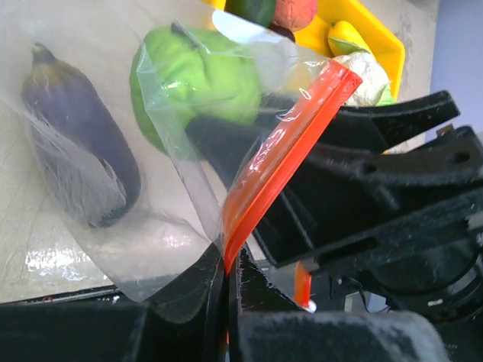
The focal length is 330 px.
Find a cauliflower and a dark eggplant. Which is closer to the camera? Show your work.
Cauliflower: pixel (359, 61), depth: about 45.5 cm
Dark eggplant: pixel (83, 183), depth: about 30.6 cm
Depths: 30.6 < 45.5
Closer: dark eggplant
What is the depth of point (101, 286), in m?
0.346
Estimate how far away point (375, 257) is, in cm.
14.6
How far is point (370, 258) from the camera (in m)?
0.146
